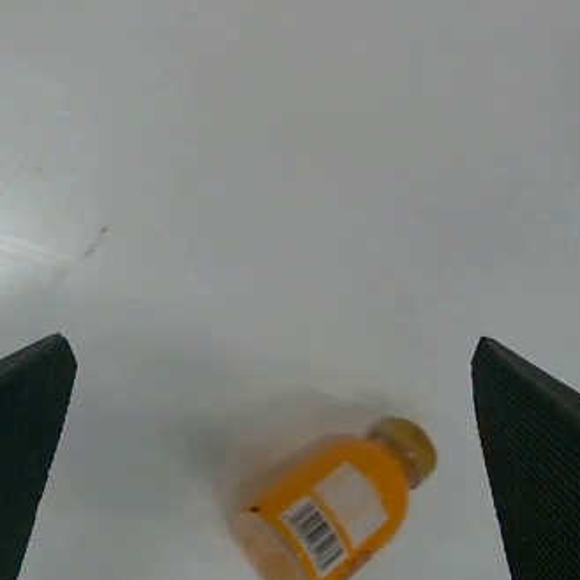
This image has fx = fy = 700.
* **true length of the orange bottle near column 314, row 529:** 12.1 centimetres
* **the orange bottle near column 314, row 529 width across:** 6.1 centimetres
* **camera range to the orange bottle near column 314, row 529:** 34.3 centimetres
